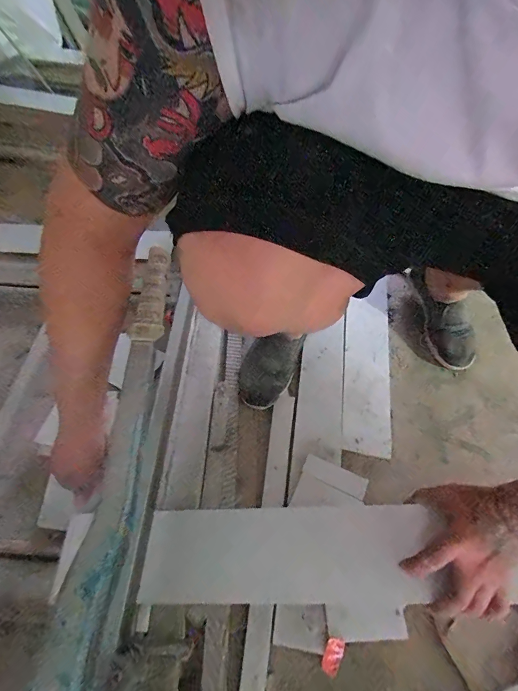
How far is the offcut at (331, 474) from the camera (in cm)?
54.2
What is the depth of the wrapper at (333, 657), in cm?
42.6
